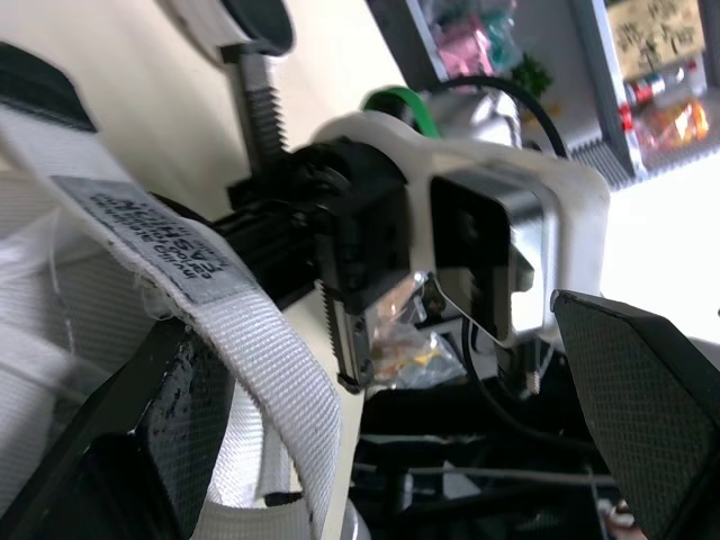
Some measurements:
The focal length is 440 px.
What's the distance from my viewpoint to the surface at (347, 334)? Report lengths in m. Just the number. 0.154
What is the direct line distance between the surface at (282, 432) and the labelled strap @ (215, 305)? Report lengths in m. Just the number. 0.023
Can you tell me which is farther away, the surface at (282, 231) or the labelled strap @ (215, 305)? surface at (282, 231)
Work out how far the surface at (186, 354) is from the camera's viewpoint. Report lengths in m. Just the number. 0.068
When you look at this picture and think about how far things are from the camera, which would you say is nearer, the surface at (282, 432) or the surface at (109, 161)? surface at (282, 432)
